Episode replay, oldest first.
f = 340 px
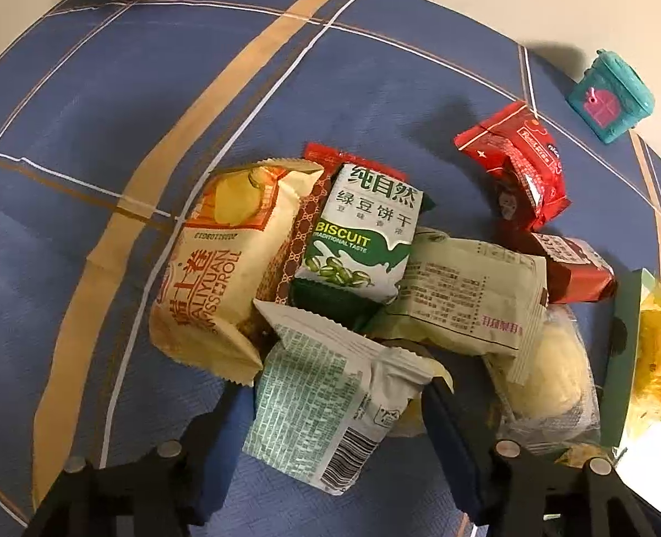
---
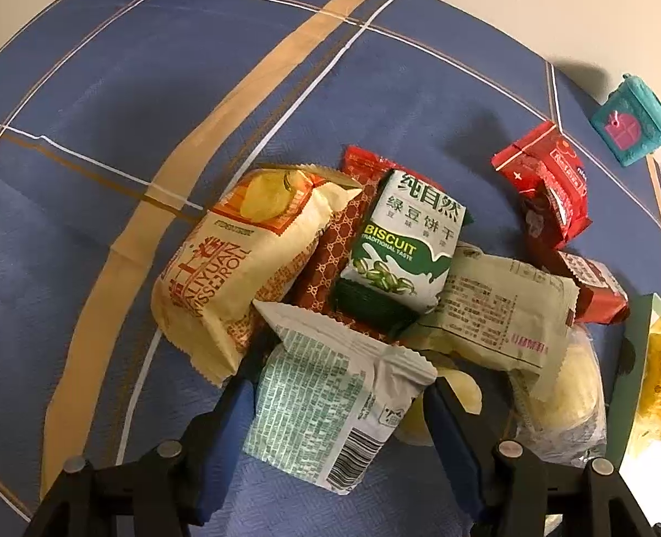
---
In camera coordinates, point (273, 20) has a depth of 231 mm.
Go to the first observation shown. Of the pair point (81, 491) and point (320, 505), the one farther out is point (320, 505).
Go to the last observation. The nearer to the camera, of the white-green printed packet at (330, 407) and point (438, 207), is the white-green printed packet at (330, 407).
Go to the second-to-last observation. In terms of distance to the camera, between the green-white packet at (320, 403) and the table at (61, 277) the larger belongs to the table.
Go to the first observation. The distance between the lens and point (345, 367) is 107 mm.
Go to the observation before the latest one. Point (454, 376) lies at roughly 161 mm from the camera.
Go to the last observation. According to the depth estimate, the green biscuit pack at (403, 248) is 136 mm from the camera.
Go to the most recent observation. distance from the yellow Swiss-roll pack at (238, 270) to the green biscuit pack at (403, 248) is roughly 66 mm
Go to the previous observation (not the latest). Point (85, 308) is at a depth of 144 mm.
